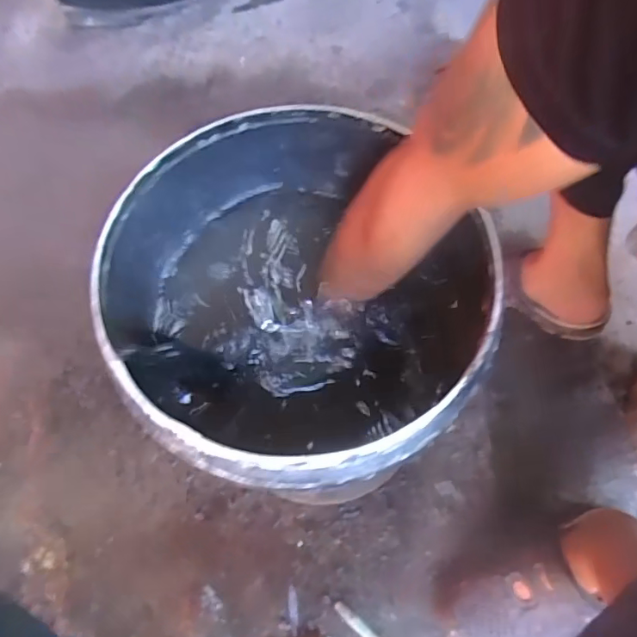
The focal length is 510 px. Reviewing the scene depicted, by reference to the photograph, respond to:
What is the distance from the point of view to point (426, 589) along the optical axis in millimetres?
594

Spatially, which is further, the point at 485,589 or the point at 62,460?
the point at 62,460

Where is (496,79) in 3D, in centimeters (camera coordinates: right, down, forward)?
(8.6, -11.2, 25.3)

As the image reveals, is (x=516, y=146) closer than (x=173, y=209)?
Yes

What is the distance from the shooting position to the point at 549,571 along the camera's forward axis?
542 millimetres

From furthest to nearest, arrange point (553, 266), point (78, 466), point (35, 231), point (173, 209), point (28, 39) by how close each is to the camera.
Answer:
point (28, 39)
point (35, 231)
point (78, 466)
point (553, 266)
point (173, 209)

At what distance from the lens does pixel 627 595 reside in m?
0.42

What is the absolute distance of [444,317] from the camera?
19.09 inches

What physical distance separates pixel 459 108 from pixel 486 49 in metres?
0.04

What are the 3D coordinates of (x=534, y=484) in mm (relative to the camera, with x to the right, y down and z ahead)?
(288, 221, 644)

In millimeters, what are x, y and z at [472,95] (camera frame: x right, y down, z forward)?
(80, -112, 269)

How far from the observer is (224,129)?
1.500 feet

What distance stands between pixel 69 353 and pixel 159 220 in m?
0.42

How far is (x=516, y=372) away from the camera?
2.366 ft

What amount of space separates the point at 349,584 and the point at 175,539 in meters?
0.23

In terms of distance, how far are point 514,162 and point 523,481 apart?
504 mm

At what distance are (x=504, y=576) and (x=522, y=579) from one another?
0.02 metres

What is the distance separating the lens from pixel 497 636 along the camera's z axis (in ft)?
1.77

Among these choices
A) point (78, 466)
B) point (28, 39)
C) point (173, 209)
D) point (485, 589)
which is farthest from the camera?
point (28, 39)

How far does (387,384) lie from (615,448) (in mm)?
414

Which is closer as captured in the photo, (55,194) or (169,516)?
(169,516)

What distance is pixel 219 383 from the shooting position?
48.0cm

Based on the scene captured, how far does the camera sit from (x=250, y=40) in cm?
101.5
